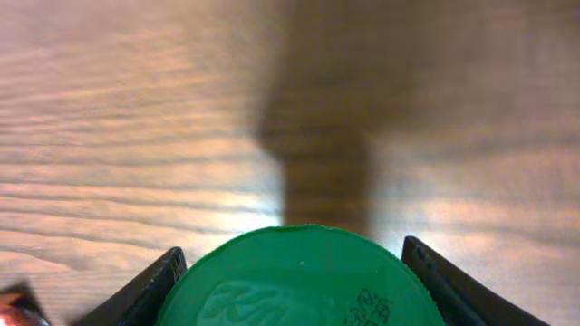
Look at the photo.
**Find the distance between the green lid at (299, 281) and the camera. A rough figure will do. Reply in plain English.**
The depth of the green lid at (299, 281) is 6 centimetres.

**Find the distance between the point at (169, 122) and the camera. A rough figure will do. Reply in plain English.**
The depth of the point at (169, 122) is 16 centimetres.

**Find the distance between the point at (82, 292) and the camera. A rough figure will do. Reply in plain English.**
The depth of the point at (82, 292) is 19 centimetres.

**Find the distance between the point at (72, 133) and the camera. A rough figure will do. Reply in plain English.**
The depth of the point at (72, 133) is 17 centimetres.

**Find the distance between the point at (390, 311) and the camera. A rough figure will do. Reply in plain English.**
The depth of the point at (390, 311) is 6 centimetres.

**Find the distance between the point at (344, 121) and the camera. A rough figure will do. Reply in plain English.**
The depth of the point at (344, 121) is 14 centimetres.

